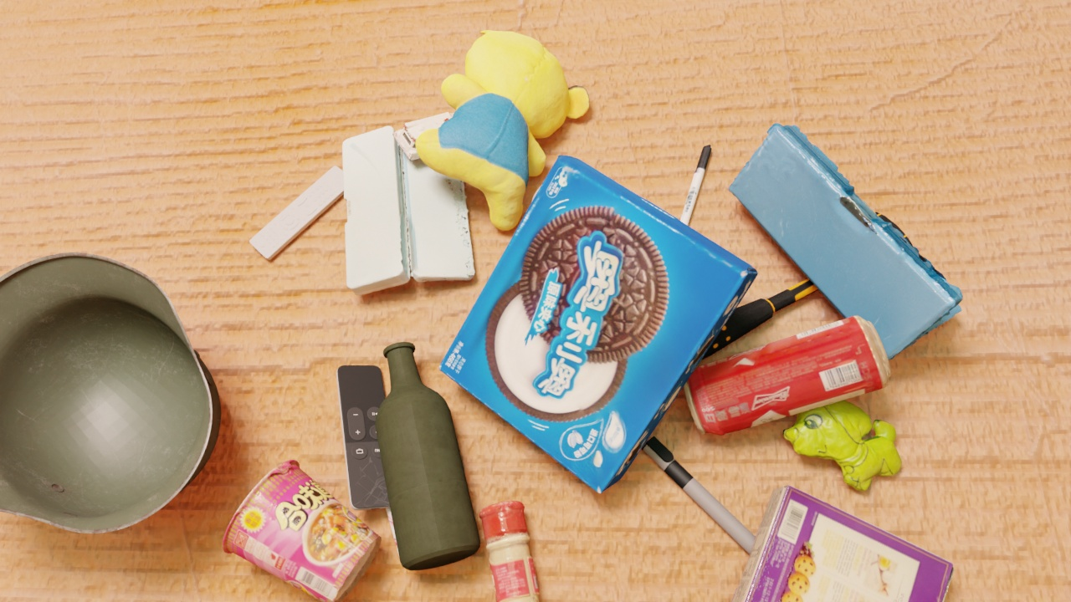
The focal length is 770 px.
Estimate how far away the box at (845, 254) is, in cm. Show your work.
Edge pixels: (754, 152), (931, 330)
True span: about 24.1 cm
Apparent span = sqrt((931 - 754)^2 + (330 - 152)^2) = 251 px
Depth = focal length * true span / apparent span = 770 * 24.1 / 251 = 73.9 cm
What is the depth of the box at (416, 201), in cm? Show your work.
Edge pixels: (389, 126), (389, 288)
True span: about 17.6 cm
Apparent span = 288 - 126 = 162 px
Depth = focal length * true span / apparent span = 770 * 17.6 / 162 = 83.7 cm
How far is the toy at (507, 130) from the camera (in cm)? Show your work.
Edge pixels: (534, 38), (448, 178)
True span: about 17.6 cm
Apparent span = sqrt((534 - 448)^2 + (178 - 38)^2) = 164 px
Depth = focal length * true span / apparent span = 770 * 17.6 / 164 = 82.6 cm
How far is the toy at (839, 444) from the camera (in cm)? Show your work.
Edge pixels: (797, 414), (895, 474)
True span: about 10.3 cm
Apparent span = sqrt((895 - 797)^2 + (474 - 414)^2) = 115 px
Depth = focal length * true span / apparent span = 770 * 10.3 / 115 = 69.0 cm
